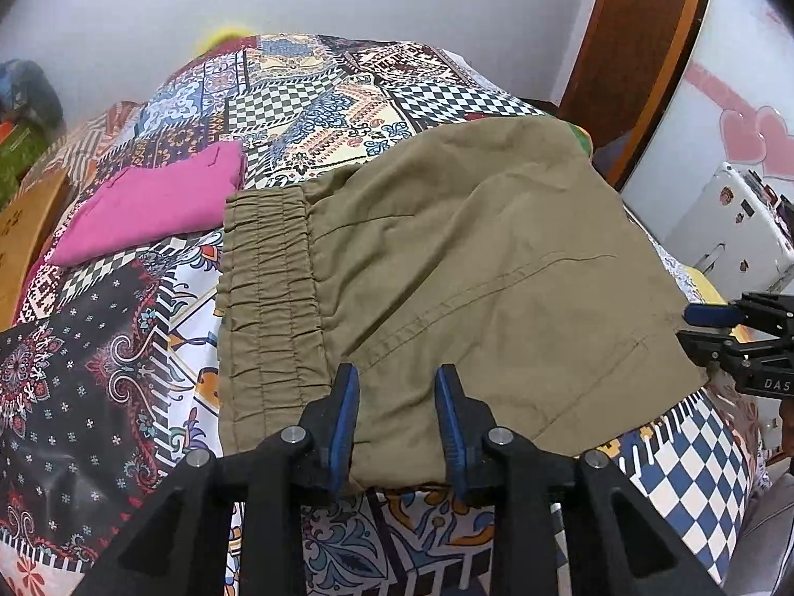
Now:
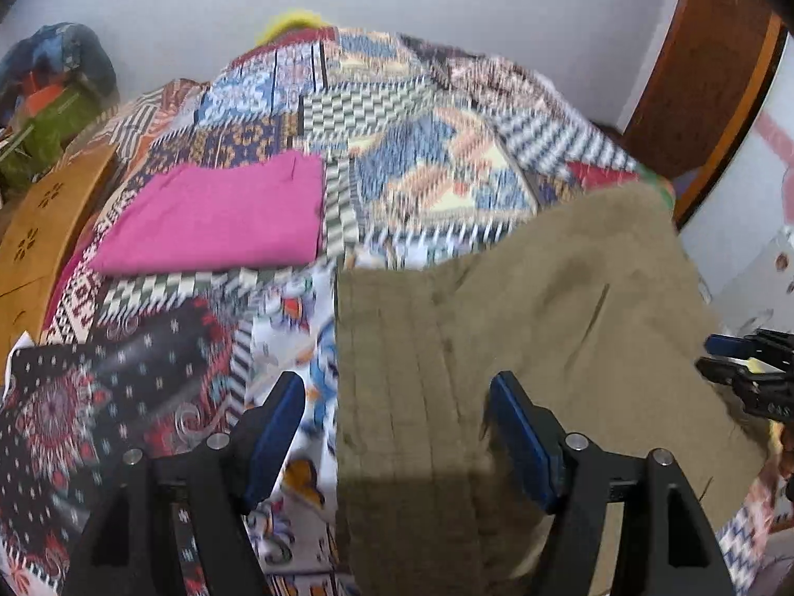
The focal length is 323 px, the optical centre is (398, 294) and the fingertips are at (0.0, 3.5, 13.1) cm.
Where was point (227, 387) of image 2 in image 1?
[154, 317]
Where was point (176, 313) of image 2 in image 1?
[117, 274]
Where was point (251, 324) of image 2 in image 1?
[174, 269]
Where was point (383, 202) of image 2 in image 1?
[284, 162]
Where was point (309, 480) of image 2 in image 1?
[216, 389]
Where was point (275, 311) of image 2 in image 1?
[195, 257]
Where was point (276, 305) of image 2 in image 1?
[196, 252]
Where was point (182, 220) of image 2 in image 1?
[123, 209]
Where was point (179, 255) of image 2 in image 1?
[121, 234]
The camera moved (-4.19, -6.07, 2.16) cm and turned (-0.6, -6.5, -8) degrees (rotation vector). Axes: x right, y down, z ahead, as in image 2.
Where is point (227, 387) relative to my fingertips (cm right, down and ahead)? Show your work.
In image 1: (154, 317)
Lens distortion: too large to triangulate
Depth by eye ≈ 16.0 cm
Right of the camera ≈ -9.8 cm
Down from the camera ≈ 5.3 cm
From the fingertips = (right, down, depth) − fingertips = (-9.8, 5.3, 16.0) − (0.0, 3.5, 13.1) = (-9.8, 1.8, 2.9) cm
Is that point where the fingertips would close? no
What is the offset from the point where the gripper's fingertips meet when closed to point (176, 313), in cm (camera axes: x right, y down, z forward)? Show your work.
In image 1: (117, 274)
Lens distortion: too large to triangulate
Depth by eye ≈ 18.7 cm
Right of the camera ≈ -15.6 cm
Down from the camera ≈ 1.3 cm
From the fingertips = (right, down, depth) − fingertips = (-15.6, 1.3, 18.7) − (0.0, 3.5, 13.1) = (-15.6, -2.2, 5.6) cm
Is that point where the fingertips would close? no
